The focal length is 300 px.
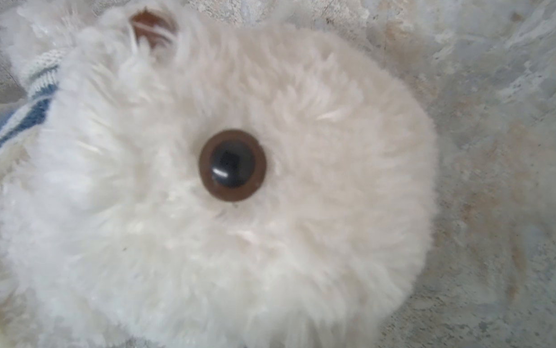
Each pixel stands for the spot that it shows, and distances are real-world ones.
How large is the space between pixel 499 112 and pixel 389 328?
0.105 metres

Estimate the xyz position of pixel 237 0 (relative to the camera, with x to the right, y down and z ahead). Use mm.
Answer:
(-26, -102, 187)

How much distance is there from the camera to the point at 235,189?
0.076 meters

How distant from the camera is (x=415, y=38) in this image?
156mm

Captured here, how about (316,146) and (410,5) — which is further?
(410,5)

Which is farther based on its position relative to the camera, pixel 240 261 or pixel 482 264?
pixel 482 264

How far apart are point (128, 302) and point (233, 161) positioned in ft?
0.151

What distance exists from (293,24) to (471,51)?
93 mm

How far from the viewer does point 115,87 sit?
0.077m

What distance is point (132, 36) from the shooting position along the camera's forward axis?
3.07 inches

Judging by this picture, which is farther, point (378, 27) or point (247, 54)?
point (378, 27)

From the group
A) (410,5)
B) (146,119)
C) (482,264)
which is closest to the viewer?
(146,119)

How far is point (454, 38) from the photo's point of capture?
15.1cm

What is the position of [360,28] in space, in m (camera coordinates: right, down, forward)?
(0.044, -0.074, 0.164)

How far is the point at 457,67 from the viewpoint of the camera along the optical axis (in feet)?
0.487

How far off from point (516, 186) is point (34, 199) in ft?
0.594

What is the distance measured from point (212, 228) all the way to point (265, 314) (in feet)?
0.080

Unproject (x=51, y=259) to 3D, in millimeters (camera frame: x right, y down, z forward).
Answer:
(-65, 23, 86)

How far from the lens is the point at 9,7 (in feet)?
0.801

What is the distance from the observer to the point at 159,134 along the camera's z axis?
0.076 metres

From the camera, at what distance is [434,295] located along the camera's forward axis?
13.7cm

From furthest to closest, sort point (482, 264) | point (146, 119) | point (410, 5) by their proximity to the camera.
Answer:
point (410, 5)
point (482, 264)
point (146, 119)
